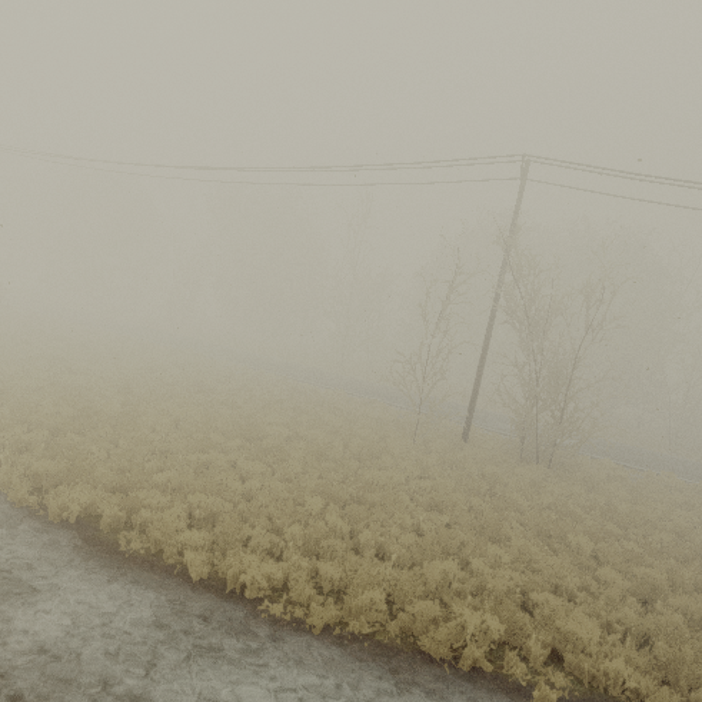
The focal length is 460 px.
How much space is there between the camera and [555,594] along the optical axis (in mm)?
9485

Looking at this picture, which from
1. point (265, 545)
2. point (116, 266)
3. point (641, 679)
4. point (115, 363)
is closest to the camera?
point (641, 679)

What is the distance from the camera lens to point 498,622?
23.7ft

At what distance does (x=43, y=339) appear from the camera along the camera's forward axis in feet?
87.7

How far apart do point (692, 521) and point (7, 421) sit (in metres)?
21.6

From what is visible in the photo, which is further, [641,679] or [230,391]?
[230,391]

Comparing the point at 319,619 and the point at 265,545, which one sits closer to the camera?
the point at 319,619

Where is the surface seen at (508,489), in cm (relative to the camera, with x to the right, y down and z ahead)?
(514, 458, 1486)

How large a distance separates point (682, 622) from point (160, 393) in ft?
58.9

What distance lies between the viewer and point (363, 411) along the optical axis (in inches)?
914

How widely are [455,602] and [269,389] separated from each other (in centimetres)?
1731

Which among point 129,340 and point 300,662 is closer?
point 300,662

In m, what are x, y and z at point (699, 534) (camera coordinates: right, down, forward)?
(11.07, 5.85, 14.44)

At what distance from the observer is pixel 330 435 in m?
16.8

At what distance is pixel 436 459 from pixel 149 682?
40.2ft

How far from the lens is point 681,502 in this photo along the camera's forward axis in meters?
17.9

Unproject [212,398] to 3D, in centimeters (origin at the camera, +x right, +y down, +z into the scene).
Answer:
(-633, 220, 2064)

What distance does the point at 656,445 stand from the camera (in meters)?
30.8

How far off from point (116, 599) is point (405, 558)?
5422mm

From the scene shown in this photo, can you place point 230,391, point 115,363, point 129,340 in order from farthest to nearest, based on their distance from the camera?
point 129,340
point 115,363
point 230,391
